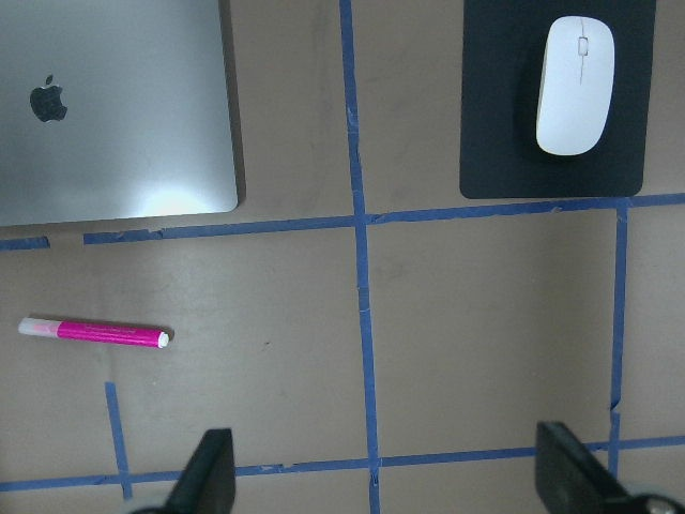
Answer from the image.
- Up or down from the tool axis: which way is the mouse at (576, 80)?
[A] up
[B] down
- A
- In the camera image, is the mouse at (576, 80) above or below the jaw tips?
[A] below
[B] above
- B
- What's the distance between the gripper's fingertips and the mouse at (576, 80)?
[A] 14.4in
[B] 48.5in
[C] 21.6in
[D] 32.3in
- A
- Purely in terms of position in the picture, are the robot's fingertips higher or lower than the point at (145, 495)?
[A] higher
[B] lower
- A
